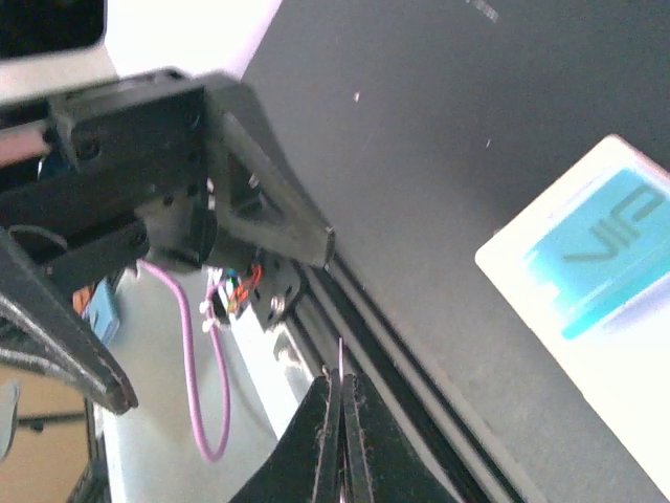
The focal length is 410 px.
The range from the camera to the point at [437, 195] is thirty-one centimetres.
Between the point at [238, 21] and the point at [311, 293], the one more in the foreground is the point at [311, 293].
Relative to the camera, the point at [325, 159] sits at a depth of forty-one centimetres.
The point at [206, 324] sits forty-nine centimetres from the camera.
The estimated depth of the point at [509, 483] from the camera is twenty-four centimetres.
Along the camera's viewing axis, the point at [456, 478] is twenty-six centimetres out.
